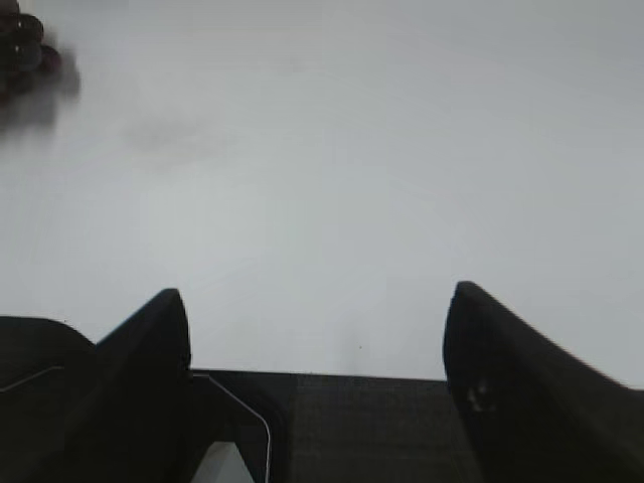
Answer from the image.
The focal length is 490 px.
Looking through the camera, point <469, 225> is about 303 mm away.
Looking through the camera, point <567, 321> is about 291 mm away.
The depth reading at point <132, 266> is 305 mm.
